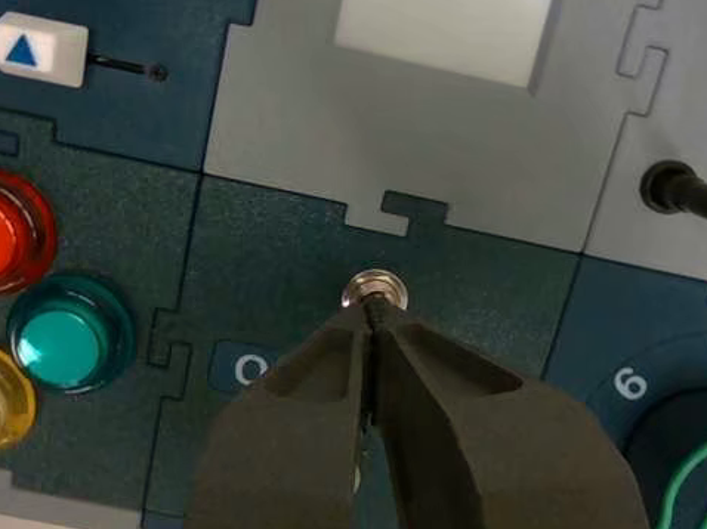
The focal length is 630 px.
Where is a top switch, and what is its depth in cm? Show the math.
Pixel: (39, 49)
Edge pixels: (33, 77), (45, 20)
Span in pixels = √((45 - 33)² + (77 - 20)²) = 58 px
Actual span ≈ 1.3 cm
Depth = focal length × actual span / span in pixels = 630 × 1.3 / 58 = 14.1 cm
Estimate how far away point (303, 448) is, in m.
0.074
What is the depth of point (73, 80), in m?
0.147
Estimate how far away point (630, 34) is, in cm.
15.3
